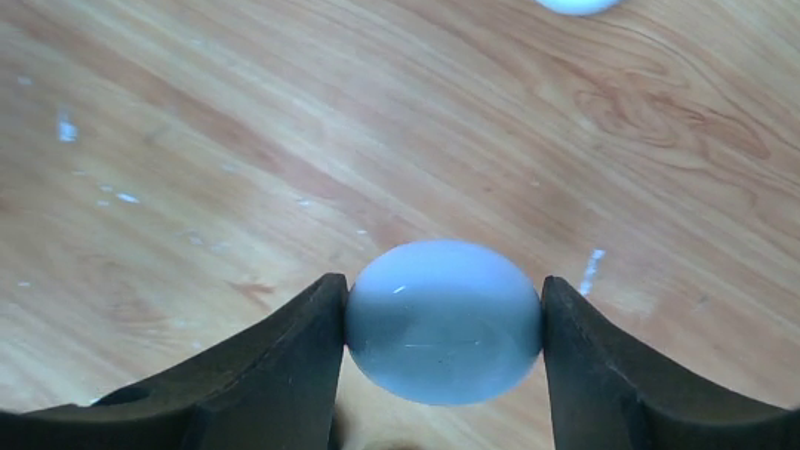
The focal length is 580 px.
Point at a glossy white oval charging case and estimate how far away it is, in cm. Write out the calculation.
Location: (442, 321)
Edge pixels: (347, 322), (540, 322)
Size in pixels = 540 - 347 = 193 px
True size ≈ 4.4 cm
Distance = focal length × true size / size in pixels = 580 × 4.4 / 193 = 13.2 cm
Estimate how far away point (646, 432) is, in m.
0.064
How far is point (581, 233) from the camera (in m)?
0.253
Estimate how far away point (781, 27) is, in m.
0.225
